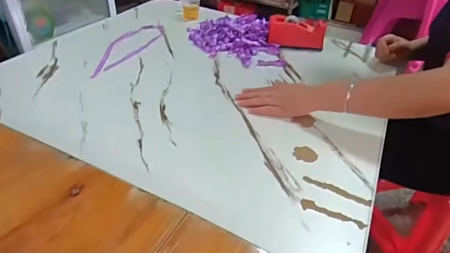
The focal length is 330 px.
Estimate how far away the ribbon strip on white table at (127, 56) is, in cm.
83.7
